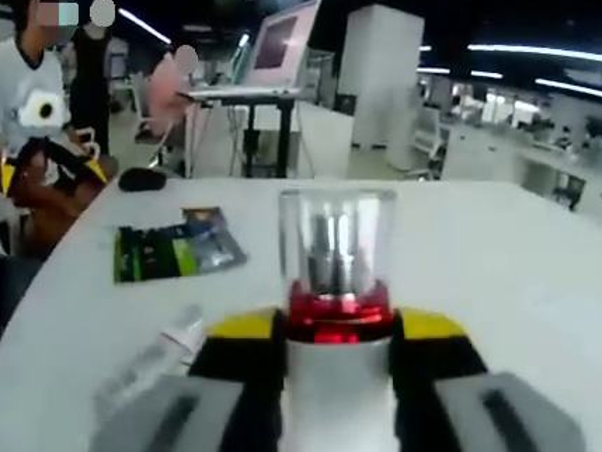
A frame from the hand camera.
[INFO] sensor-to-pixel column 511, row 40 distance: 10.2 ft
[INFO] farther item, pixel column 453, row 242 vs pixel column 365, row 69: pixel column 365, row 69
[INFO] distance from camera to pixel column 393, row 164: 12.7 ft
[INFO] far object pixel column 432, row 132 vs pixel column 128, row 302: pixel column 432, row 132
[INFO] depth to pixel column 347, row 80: 15.1 ft
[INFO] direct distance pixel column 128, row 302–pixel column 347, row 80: 16.8 ft
